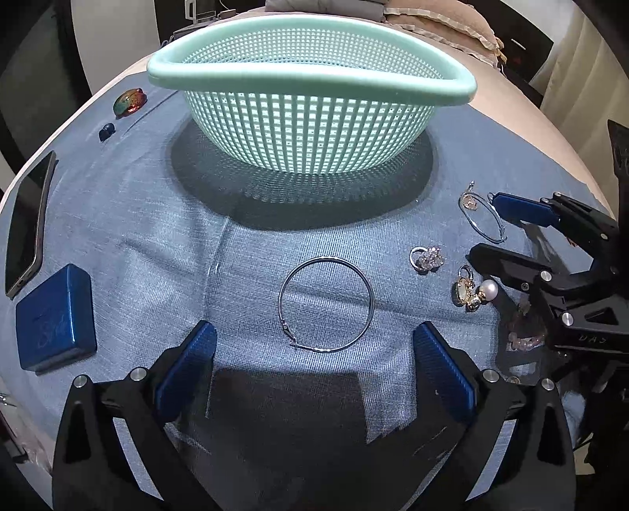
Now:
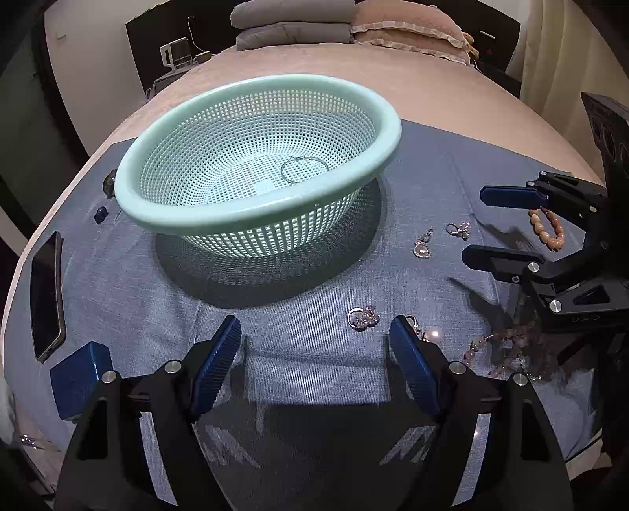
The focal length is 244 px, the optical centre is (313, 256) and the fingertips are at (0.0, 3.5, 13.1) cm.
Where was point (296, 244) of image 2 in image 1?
[353, 165]
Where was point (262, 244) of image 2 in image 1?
[318, 149]
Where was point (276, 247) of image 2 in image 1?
[331, 159]
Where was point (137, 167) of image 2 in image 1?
[181, 53]
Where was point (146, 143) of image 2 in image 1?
[194, 42]
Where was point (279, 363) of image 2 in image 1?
[328, 304]
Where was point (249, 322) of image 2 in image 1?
[293, 249]
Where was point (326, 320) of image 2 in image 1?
[387, 256]
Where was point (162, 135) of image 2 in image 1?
[210, 40]
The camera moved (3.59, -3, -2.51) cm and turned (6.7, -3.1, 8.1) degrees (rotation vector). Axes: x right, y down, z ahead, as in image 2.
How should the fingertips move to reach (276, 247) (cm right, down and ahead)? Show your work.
In image 1: (331, 159)
Lens distortion: small
Corrected for the turn = (331, 159) rotated by (-6.7, 3.1, -8.1) degrees = (332, 188)
Disparity in y = 188 − 247 = -59 px
Pixels from centre = 188 − 256 = -68 px
Depth = (focal length × move down − pixels from centre × move ahead) / disparity = (244 × (-3) − (-68) × (-2.51)) / (-59) = (-732 − 170.68) / (-59) = -902.68 / (-59) = 15.3 cm
Right of the camera = (x − centre x) × depth / focal length = (276 − 313) × 15.3 / 244 = -2.3 cm
Down from the camera = (y − centre y) × depth / focal length = (247 − 256) × 15.3 / 244 = -0.6 cm
Offset = (right, down, depth) − fingertips = (-2.3, -0.6, 15.3) − (0.0, 3.5, 13.1) = (-2.3, -4.1, 2.2) cm
If I closed now, would that point be between the fingertips? no
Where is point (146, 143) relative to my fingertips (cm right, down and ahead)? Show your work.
In image 1: (194, 42)
Lens distortion: too large to triangulate
Estimated depth ≈ 15.0 cm
Right of the camera ≈ -13.8 cm
Down from the camera ≈ -9.3 cm
Offset = (right, down, depth) − fingertips = (-13.8, -9.3, 15.0) − (0.0, 3.5, 13.1) = (-13.8, -12.8, 1.9) cm
If I closed now, would that point be between the fingertips? no
